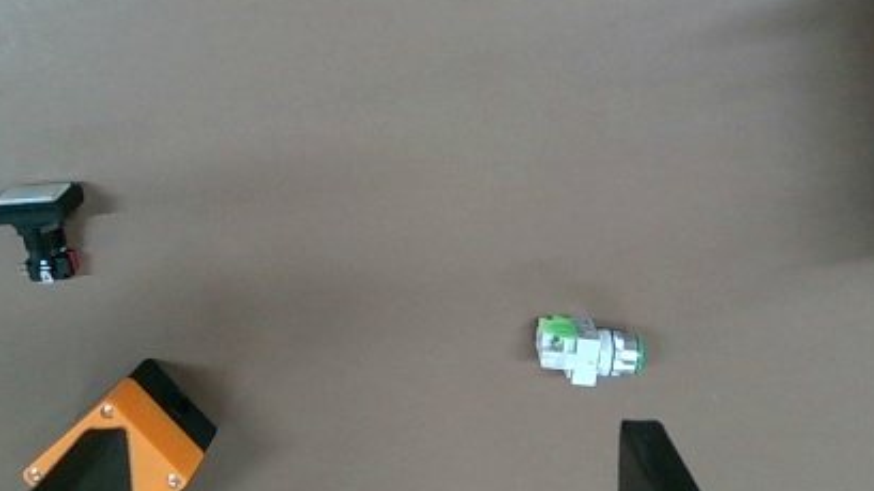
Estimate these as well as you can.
teleop here, will the green cap at (590, 349) fit between the pads at 20 millimetres open? Reply YES or NO.
Answer: NO.
What is the length of the green cap at (590, 349) at its widest or tallest, whichever is longer?
Answer: It's 69 millimetres long.
Depth to the white cap at (37, 218), please.
Answer: 507 millimetres or so.
